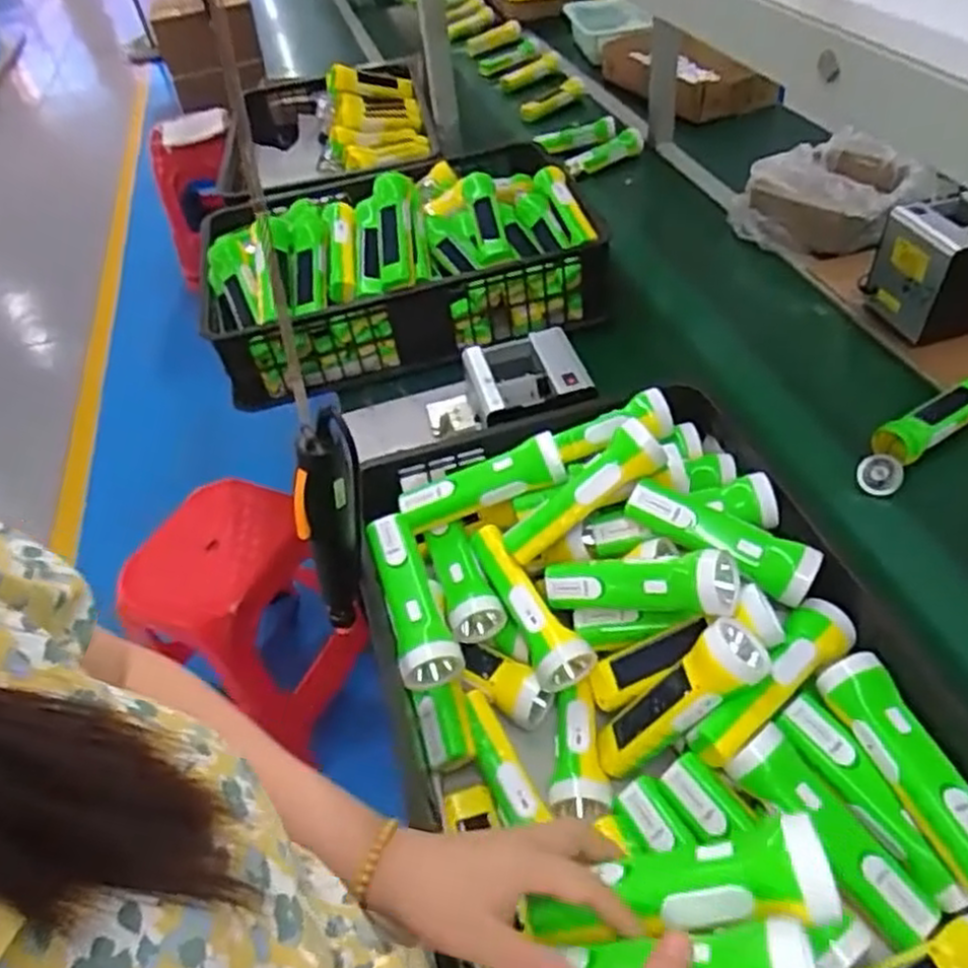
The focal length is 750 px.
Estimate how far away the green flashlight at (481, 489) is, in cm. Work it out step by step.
Endpoints: (400, 512), (560, 452)
Real size ≈ 17.3 cm
Size in pixels = sqrt((560 - 400)^2 + (512 - 452)^2) = 171 px
Distance from the camera = focal length * real size / size in pixels = 750 * 17.3 / 171 = 75.9 cm
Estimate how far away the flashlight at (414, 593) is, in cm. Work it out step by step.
Endpoints: (382, 516), (438, 685)
Real size ≈ 16.3 cm
Size in pixels = sqrt((438 - 382)^2 + (685 - 516)^2) = 178 px
Distance from the camera = focal length * real size / size in pixels = 750 * 16.3 / 178 = 68.7 cm
